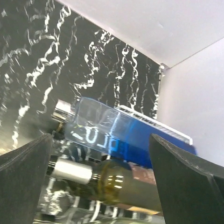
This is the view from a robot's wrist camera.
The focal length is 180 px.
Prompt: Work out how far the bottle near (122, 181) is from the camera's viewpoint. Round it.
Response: Roughly 11 inches

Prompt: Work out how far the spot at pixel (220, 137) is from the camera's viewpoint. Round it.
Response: Roughly 17 inches

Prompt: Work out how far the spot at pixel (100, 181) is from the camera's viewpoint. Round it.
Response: Roughly 11 inches

